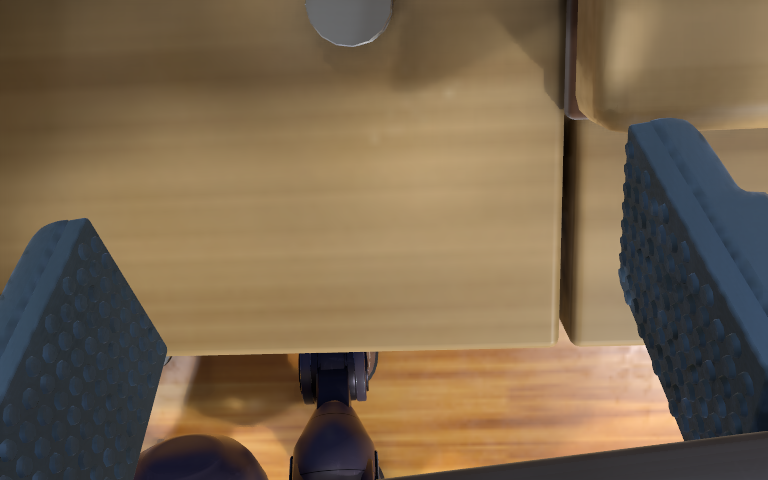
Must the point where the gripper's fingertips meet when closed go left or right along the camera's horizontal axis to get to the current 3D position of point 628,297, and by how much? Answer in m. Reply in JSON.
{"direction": "right", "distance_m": 0.049}

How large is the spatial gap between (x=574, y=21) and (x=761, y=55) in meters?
0.045

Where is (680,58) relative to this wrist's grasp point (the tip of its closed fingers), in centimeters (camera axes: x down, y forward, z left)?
(-3.8, 0.5, -6.2)

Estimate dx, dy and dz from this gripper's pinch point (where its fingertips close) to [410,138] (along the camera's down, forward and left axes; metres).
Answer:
(-0.029, 0.052, -0.010)

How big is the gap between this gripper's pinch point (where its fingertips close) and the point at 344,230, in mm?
61

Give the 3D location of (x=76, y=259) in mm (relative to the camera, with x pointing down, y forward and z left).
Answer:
(3, 118, 53)

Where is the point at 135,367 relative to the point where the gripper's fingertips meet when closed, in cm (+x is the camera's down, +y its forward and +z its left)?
(2.3, 0.1, 4.5)

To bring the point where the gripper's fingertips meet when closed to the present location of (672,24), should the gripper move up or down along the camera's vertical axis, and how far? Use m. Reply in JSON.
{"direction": "up", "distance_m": 0.044}

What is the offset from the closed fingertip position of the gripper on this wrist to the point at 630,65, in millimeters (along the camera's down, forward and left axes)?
(-37, 6, -52)

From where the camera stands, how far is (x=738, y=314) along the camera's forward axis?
0.268 ft

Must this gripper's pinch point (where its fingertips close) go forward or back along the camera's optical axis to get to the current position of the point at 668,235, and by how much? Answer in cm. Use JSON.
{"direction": "back", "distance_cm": 3.1}

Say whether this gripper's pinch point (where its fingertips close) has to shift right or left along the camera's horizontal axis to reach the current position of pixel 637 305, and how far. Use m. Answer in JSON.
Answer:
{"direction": "right", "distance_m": 0.049}

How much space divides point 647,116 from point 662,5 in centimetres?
2.1

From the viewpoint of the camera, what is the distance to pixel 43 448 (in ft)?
0.328

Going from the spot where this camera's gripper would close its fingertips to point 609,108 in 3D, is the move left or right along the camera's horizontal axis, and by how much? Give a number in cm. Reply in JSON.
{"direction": "right", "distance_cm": 4.9}

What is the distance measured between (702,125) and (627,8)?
0.096ft

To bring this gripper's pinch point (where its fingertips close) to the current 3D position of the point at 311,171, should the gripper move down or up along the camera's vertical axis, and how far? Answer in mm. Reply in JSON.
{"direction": "up", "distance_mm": 21}

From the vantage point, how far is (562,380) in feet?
3.687

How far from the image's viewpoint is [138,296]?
0.201 meters

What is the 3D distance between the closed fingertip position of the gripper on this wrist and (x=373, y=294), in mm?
67
